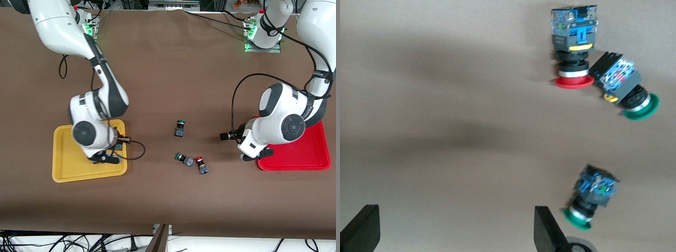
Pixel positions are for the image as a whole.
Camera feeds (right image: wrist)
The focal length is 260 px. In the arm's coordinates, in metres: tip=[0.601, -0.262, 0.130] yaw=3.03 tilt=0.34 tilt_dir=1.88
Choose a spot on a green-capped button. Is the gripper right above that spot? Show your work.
Green-capped button: at (624, 85)
Where the gripper would land: (446, 120)
Error right in the picture ≈ 0.189 m
Error up in the picture ≈ 0.037 m
Picture right, in the arm's axes = (cos(yaw), sin(yaw)) = (cos(3.03), sin(3.03)) = (-0.994, 0.111)
Picture up, in the arm's axes = (-sin(yaw), cos(yaw)) = (-0.111, -0.994)
Move = error right · picture right + error up · picture up = 0.189 · (-0.994, 0.111) + 0.037 · (-0.111, -0.994) = (-0.192, -0.016) m
Goal = tip + move = (0.601, -0.262) + (-0.192, -0.016) = (0.409, -0.278) m
Distance to move = √((-0.192)² + (-0.016)²) = 0.193 m
Lined up (within 0.02 m)? 0.193 ≥ 0.02, so no
